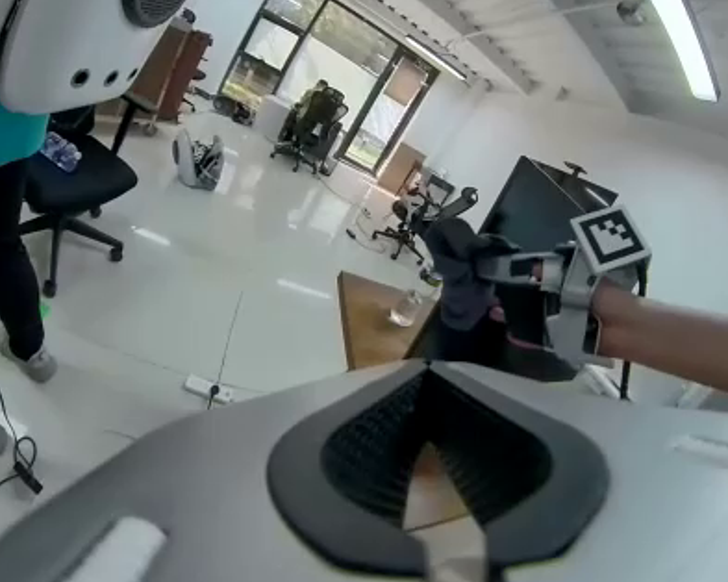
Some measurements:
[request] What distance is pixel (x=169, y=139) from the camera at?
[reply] 7.6 feet
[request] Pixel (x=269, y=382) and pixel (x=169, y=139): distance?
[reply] 8.6 feet
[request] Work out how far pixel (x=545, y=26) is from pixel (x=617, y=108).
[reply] 4.0 feet
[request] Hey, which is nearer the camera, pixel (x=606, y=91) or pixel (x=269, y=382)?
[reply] pixel (x=269, y=382)
